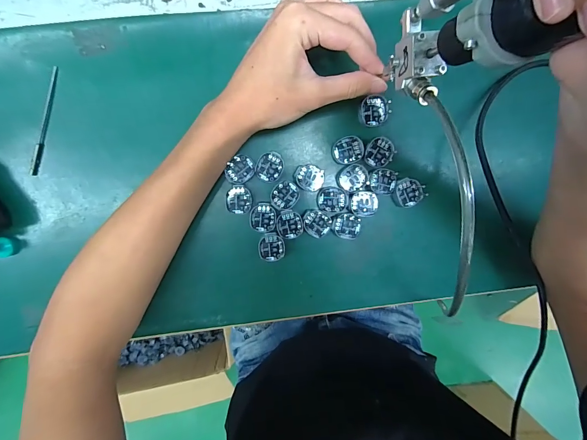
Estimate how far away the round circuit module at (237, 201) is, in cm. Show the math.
Edges: (239, 185), (239, 214)
Physical size: about 2.8 cm
Size in the image = 214 - 185 = 29 px
Focal length: about 310 px
Depth = focal length * physical size / size in the image = 310 * 2.8 / 29 = 29.9 cm
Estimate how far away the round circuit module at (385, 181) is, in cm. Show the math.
Edges: (368, 181), (396, 181)
Physical size: about 2.8 cm
Size in the image = 396 - 368 = 28 px
Depth = focal length * physical size / size in the image = 310 * 2.8 / 28 = 31.0 cm
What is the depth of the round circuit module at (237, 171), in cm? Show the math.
Edges: (224, 170), (255, 170)
Physical size: about 2.9 cm
Size in the image = 255 - 224 = 31 px
Depth = focal length * physical size / size in the image = 310 * 2.9 / 31 = 29.0 cm
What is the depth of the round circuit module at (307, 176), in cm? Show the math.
Edges: (294, 177), (324, 177)
Physical size: about 2.9 cm
Size in the image = 324 - 294 = 30 px
Depth = focal length * physical size / size in the image = 310 * 2.9 / 30 = 30.0 cm
